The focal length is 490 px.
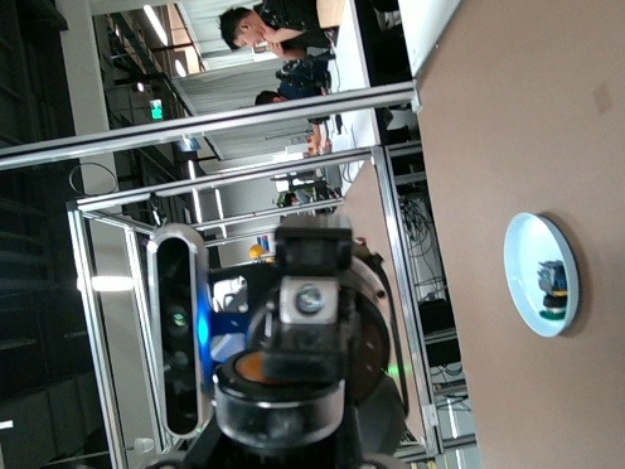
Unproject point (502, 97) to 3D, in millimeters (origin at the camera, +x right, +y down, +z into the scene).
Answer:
(299, -215, 772)

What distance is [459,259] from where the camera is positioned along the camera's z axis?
109.9 cm

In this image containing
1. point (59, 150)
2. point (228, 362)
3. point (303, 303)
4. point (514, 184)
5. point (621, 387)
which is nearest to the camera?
point (228, 362)

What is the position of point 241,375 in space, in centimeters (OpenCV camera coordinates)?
(-2.0, 3.9, 13.5)

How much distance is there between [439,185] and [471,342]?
37.2cm

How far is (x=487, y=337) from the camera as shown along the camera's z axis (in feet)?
3.303

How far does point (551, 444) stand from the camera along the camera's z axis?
78.6cm

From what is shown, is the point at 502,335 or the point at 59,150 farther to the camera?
the point at 59,150

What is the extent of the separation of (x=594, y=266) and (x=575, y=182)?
0.109m

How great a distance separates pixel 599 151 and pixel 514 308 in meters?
0.370

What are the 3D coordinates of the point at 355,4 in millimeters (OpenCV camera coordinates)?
(168, -885, 1912)

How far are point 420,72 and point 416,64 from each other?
2.0 centimetres

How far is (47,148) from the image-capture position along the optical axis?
3.796 ft

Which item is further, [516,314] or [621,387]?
[516,314]

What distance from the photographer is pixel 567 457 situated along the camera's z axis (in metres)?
0.739

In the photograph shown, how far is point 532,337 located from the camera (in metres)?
0.800

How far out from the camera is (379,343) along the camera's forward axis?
252 millimetres

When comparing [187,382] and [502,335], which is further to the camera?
[502,335]

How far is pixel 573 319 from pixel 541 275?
0.243 feet

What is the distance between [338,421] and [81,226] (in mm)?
1997

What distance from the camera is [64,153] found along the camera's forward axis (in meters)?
1.163

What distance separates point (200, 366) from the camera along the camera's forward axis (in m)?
0.247

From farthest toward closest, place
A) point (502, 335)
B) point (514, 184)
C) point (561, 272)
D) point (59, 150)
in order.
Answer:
1. point (59, 150)
2. point (502, 335)
3. point (514, 184)
4. point (561, 272)
